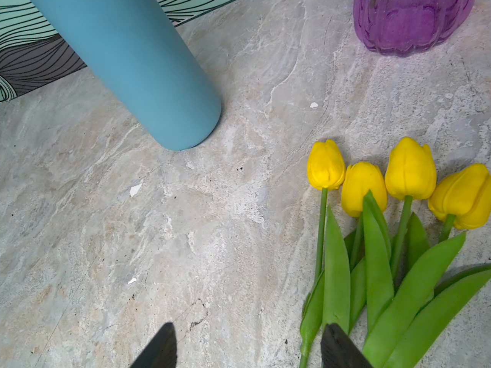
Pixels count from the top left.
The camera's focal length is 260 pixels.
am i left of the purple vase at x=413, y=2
Yes
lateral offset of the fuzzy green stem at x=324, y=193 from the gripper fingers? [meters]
Right: 0.069 m
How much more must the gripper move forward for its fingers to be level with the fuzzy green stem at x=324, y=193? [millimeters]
145 mm
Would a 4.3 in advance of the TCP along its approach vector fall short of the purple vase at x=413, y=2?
Yes
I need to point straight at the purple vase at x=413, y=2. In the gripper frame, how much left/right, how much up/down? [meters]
Right: 0.147 m / up: 0.127 m
